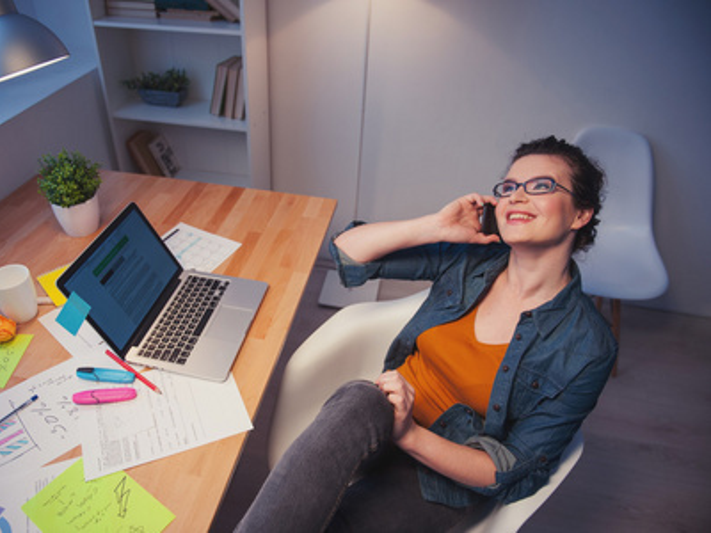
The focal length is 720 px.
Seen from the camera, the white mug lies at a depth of 115.5cm.
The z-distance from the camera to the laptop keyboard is 118.5cm.
